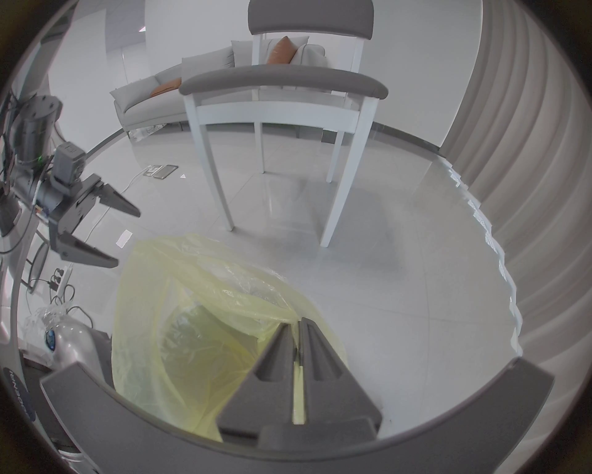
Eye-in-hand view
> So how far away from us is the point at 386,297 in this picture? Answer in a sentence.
From where the picture was taken, the point at 386,297 is about 42.3 centimeters away.
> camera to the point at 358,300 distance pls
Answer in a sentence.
The estimated depth of the point at 358,300 from the camera is 41.9 centimeters.
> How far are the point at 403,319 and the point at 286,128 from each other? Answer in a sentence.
The straight-line distance between the point at 403,319 and the point at 286,128 is 146.4 centimeters.
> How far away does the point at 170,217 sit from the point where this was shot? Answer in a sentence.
From the lens, the point at 170,217 is about 56.6 centimeters away.
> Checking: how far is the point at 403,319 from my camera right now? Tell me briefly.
The point at 403,319 sits 38.3 centimeters from the camera.
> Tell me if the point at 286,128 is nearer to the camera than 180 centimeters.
Yep.
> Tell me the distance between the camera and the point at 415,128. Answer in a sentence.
From the look of it, the point at 415,128 is 121.3 centimeters from the camera.
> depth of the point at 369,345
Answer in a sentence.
The distance from the camera to the point at 369,345 is 34.5 centimeters.
